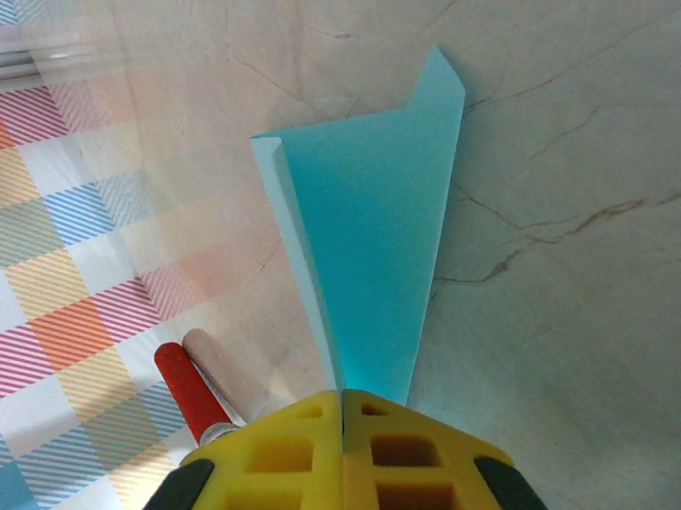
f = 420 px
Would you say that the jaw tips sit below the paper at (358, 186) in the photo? Yes.
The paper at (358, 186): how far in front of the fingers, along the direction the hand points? 0.026 m from the fingertips.
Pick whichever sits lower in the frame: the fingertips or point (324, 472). Point (324, 472) is lower in the frame.
